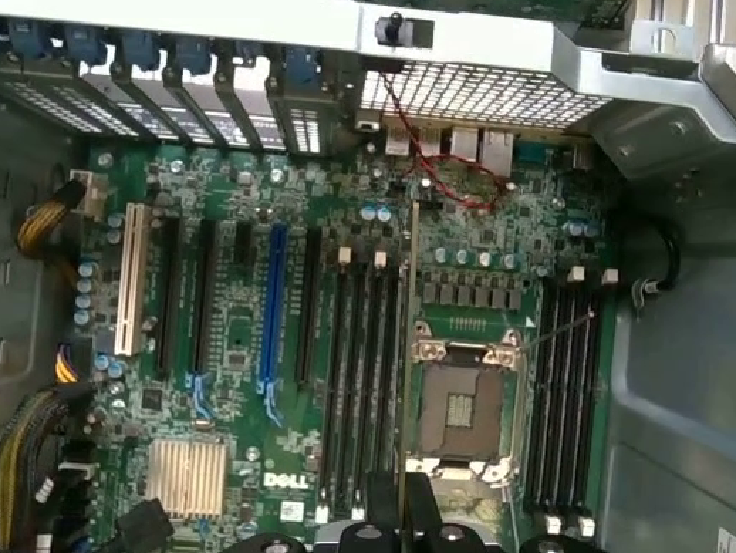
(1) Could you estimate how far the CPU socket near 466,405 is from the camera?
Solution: About 34.1 cm.
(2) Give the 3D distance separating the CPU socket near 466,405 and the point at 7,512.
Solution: About 24.3 cm.
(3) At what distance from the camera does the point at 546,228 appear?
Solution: About 34.5 cm.
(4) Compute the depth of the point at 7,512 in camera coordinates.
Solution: About 24.4 cm.
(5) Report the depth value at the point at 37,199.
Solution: About 28.7 cm.
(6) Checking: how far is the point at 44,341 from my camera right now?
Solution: About 30.4 cm.
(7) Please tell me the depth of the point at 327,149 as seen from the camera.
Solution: About 31.5 cm.
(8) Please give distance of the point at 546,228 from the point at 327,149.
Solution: About 14.2 cm.
